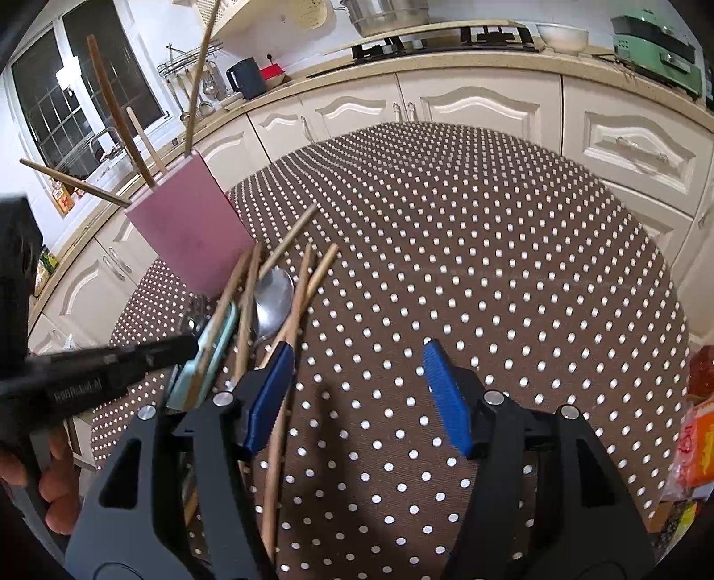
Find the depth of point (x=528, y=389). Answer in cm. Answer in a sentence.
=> Point (x=528, y=389) lies at roughly 10.2cm from the camera.
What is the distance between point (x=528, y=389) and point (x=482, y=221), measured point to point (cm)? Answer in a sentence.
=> Going straight from point (x=528, y=389) to point (x=482, y=221) covers 12.1cm.
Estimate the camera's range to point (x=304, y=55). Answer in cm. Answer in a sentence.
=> Looking through the camera, point (x=304, y=55) is about 117.4cm away.
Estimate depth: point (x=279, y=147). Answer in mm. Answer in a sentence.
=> Seen from the camera, point (x=279, y=147) lies at a depth of 1057mm.
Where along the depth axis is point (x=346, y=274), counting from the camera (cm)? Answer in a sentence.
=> In camera coordinates, point (x=346, y=274) has a depth of 18.7cm.
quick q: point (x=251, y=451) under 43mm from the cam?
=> Nope.
